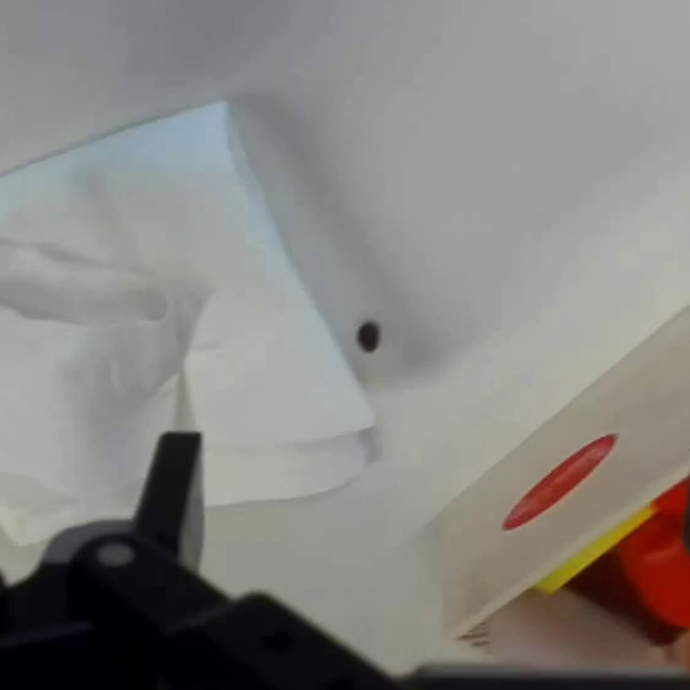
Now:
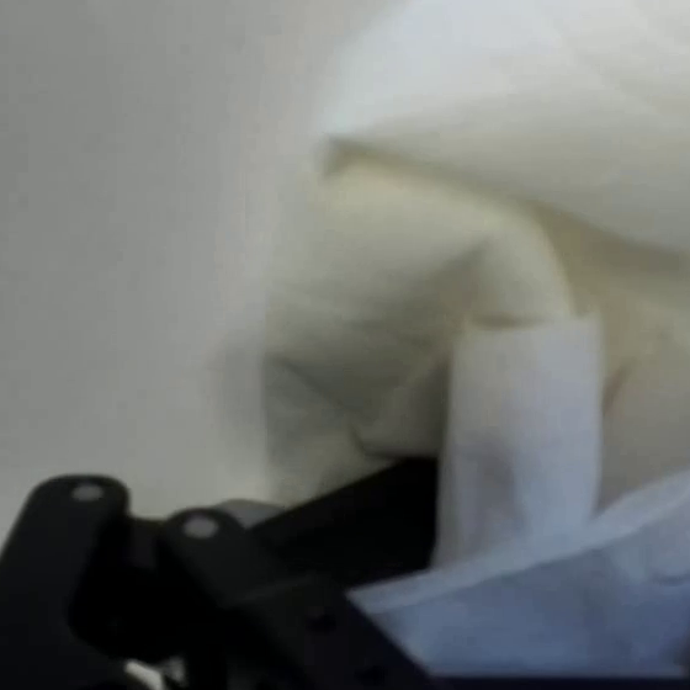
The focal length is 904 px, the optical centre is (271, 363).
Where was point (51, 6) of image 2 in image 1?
out of view
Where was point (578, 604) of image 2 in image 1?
out of view
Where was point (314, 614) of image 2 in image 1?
on the gripper
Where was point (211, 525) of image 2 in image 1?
on the gripper
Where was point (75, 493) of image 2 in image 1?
on the gripper
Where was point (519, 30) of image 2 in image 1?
out of view
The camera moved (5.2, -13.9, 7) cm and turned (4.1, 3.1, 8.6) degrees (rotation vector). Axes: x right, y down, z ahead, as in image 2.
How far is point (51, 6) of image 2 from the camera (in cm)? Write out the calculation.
Match in image 1: out of view, so can't triangulate
Depth by eye ≈ 11.8 cm
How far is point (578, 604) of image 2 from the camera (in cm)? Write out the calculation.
Match in image 1: out of view, so can't triangulate
Depth by eye ≈ 10.9 cm
